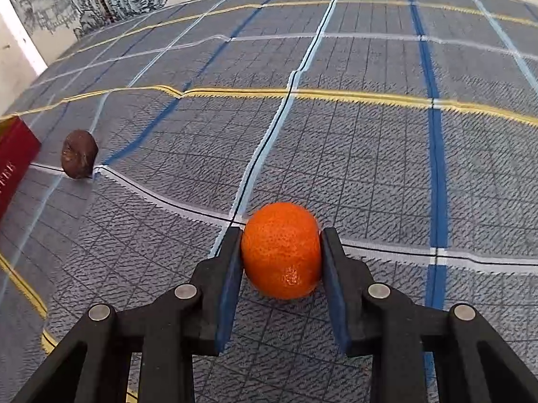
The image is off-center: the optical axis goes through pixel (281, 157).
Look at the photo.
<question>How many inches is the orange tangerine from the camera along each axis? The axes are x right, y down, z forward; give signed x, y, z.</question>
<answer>(0.0, 1.2, 3.8)</answer>
